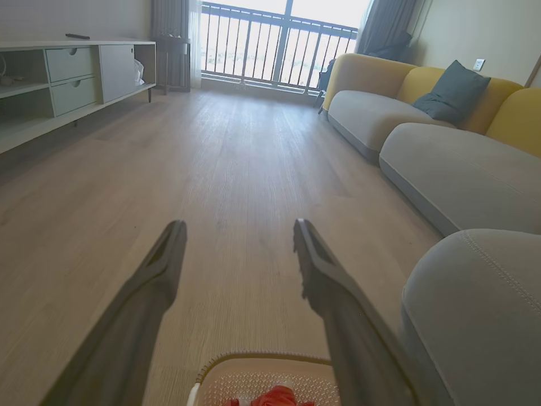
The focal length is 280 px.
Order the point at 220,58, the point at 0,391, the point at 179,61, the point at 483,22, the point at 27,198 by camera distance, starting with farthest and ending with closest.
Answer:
the point at 220,58 > the point at 179,61 > the point at 483,22 > the point at 27,198 > the point at 0,391

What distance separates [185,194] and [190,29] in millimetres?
2385

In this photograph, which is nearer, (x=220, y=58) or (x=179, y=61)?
(x=179, y=61)

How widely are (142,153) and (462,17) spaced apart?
2638 millimetres

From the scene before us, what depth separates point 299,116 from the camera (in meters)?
2.647

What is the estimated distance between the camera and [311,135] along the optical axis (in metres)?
2.176

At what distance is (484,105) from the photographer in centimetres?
158.6

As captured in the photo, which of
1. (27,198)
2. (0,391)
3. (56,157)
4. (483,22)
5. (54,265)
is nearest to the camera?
(0,391)

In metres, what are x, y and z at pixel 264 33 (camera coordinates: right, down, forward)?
(-0.068, -1.931, 3.059)

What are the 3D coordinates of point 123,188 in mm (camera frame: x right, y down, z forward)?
(-602, -59, 1078)

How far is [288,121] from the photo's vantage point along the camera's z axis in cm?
240.1

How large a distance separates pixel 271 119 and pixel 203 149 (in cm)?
98.4

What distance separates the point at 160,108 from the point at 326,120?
1.494 m

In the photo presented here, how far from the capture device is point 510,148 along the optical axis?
50.36 inches

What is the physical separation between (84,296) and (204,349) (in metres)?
0.330

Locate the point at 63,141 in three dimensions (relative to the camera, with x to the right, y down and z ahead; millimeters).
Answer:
(-1091, -322, 1343)

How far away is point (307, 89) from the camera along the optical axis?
3.251m

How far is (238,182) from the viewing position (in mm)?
1298

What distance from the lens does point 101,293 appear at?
0.667m

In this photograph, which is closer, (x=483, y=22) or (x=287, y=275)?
(x=287, y=275)

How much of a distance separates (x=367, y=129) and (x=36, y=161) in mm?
1817

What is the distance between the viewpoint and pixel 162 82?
103.95 inches

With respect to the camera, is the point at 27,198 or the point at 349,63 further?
the point at 349,63
